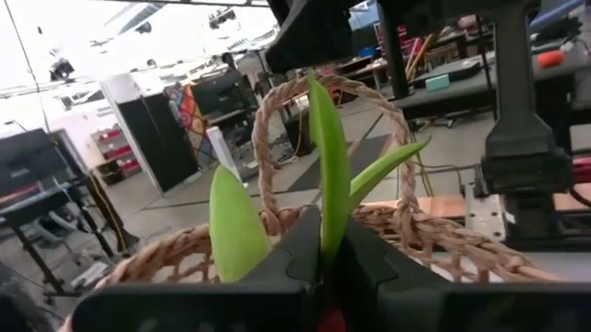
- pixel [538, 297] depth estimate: 3.5 centimetres
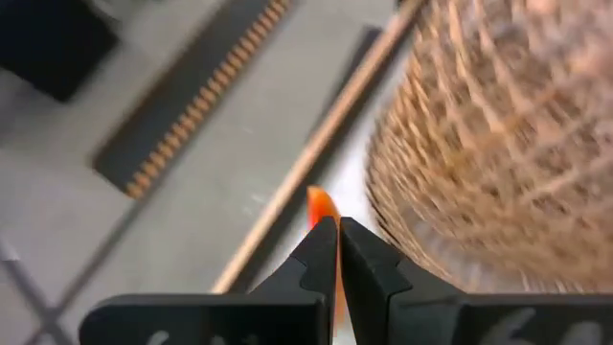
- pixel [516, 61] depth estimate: 17.5 centimetres
